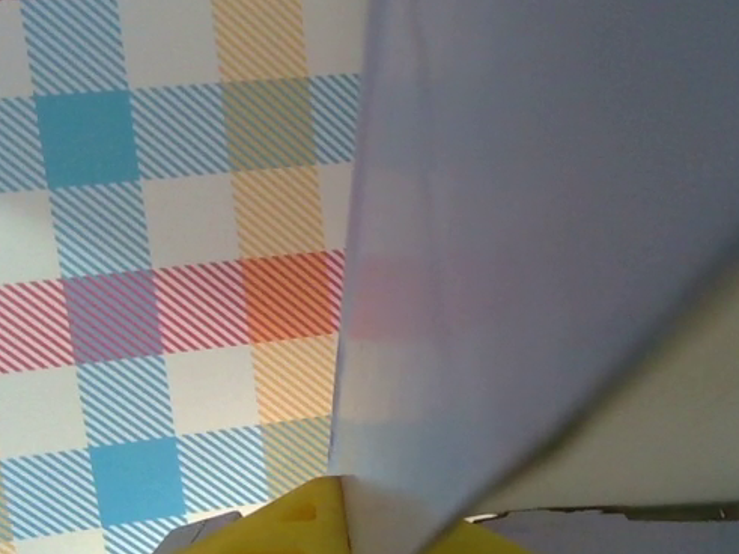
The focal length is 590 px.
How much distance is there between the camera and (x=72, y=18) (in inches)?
21.55

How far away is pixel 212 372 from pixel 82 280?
158mm

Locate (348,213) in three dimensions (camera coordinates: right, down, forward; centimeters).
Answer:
(-2.2, -6.6, 61.3)

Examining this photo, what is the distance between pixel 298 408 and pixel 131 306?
0.201m

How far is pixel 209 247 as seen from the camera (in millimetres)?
590

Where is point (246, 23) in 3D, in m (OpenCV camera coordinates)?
(-0.121, -0.248, 0.578)

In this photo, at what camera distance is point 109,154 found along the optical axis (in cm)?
56.4

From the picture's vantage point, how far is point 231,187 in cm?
58.9

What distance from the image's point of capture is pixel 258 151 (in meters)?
0.591

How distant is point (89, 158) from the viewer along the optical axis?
1.841 feet

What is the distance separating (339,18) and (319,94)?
0.077 metres

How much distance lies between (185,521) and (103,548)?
89 mm

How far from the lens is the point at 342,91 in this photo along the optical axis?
0.601 meters

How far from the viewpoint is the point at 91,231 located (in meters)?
0.567
